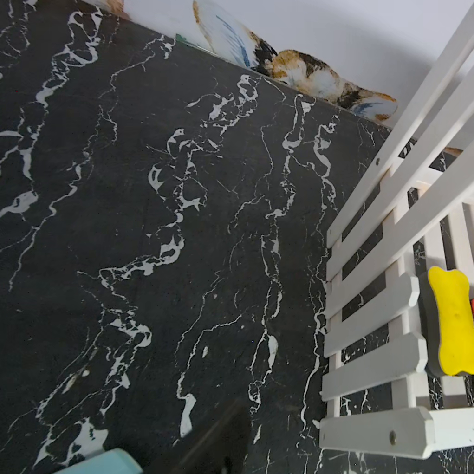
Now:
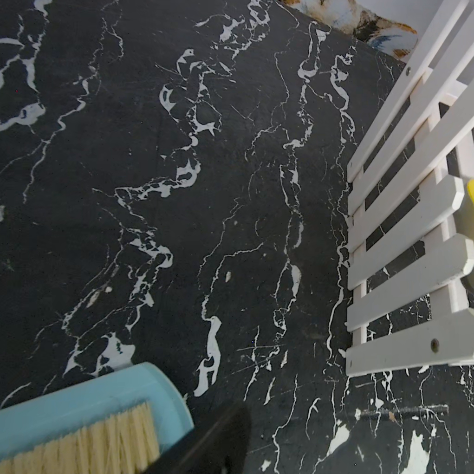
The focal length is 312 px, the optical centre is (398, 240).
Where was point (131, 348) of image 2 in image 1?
[104, 433]
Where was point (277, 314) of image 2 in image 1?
[252, 388]
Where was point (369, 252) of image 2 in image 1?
[344, 323]
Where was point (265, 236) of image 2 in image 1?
[244, 307]
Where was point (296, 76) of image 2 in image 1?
[281, 148]
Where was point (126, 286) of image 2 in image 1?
[103, 369]
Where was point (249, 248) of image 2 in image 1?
[227, 321]
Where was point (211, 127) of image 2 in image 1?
[196, 203]
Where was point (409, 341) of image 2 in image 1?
[372, 426]
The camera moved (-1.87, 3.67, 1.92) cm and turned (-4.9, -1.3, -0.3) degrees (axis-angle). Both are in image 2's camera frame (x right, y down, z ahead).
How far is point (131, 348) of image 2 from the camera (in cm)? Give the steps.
In image 1: (104, 433)
Lens distortion: small, but non-square pixels can throw off triangulation
Depth ≈ 21.3 cm
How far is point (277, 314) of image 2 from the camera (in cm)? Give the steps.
In image 1: (252, 388)
Lens distortion: small, but non-square pixels can throw off triangulation
Depth ≈ 26.3 cm
